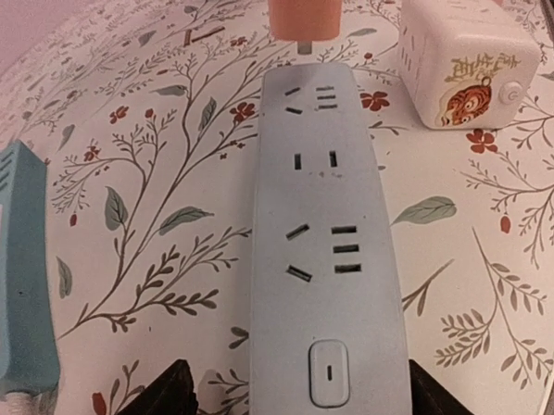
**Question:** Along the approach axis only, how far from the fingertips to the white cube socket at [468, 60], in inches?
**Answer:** 2.5 in.

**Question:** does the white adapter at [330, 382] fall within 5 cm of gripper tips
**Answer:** Yes.

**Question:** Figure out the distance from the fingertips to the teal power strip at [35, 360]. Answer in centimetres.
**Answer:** 11.4 cm.

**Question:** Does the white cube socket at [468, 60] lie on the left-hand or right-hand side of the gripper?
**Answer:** Right.

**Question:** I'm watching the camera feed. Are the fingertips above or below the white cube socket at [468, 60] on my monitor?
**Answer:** Below.

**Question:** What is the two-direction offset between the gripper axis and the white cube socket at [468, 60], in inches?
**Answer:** Right: 2.8 in, up: 4.0 in.

